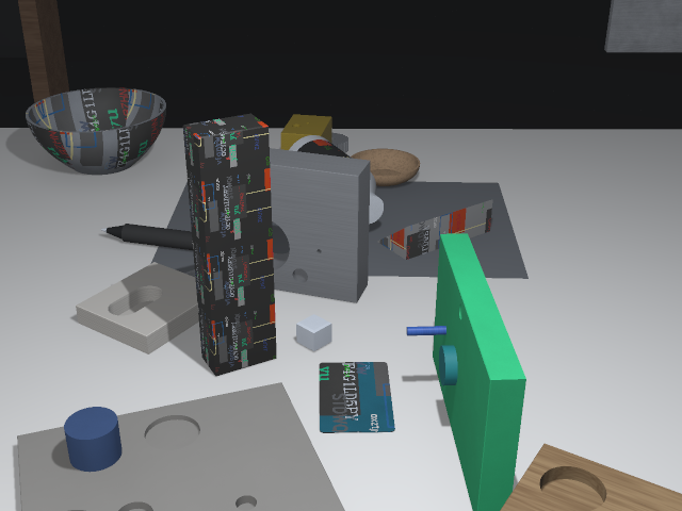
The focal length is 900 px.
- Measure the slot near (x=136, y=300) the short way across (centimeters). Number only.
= 2.7
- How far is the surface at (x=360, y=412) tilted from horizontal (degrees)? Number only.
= 0
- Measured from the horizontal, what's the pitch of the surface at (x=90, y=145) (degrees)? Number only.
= 72
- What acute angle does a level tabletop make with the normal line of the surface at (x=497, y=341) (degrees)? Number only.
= 90
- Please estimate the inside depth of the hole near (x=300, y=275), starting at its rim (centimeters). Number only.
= 0.5
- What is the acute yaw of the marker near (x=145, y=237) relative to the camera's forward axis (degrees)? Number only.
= 76
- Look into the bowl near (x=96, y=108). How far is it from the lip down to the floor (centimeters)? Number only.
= 5.9
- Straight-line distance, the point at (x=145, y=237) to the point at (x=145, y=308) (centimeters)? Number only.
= 14.4
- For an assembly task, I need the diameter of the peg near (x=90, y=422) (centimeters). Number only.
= 3.4
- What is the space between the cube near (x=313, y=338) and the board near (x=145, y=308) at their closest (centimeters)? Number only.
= 8.8
